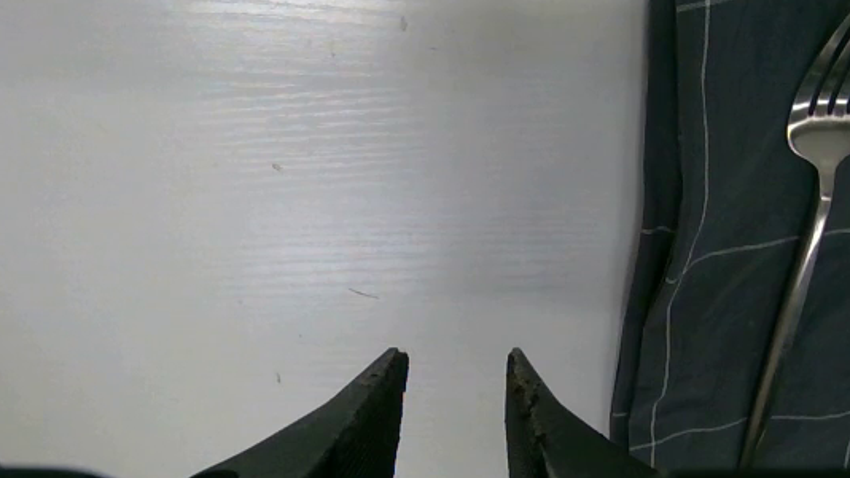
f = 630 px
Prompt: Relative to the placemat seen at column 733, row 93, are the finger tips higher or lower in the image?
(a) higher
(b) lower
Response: b

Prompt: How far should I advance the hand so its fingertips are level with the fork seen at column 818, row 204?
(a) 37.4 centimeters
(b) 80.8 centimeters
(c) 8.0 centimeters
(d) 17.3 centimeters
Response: c

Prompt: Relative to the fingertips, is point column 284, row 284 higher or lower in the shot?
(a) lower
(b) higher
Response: b

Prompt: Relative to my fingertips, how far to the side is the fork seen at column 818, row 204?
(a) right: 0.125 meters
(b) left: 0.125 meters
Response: a

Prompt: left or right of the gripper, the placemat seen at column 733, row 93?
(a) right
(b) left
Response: a

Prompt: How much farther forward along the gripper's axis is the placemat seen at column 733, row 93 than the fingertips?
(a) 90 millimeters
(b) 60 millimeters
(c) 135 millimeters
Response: a

